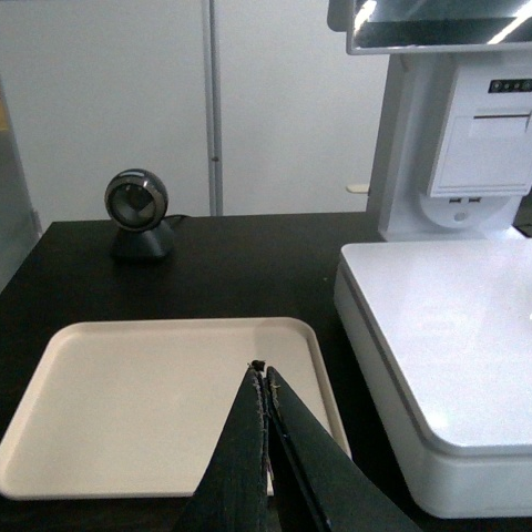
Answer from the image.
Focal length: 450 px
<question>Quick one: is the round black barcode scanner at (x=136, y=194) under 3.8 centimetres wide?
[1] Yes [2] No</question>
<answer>[2] No</answer>
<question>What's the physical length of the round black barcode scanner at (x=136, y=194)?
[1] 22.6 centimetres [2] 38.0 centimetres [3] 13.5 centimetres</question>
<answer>[3] 13.5 centimetres</answer>
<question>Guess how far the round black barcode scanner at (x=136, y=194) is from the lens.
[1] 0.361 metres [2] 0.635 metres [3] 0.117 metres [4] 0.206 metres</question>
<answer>[2] 0.635 metres</answer>
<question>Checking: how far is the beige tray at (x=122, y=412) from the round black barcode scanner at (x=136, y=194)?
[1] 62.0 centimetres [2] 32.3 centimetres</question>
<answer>[2] 32.3 centimetres</answer>
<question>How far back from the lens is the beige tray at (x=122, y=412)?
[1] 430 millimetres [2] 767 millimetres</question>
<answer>[1] 430 millimetres</answer>
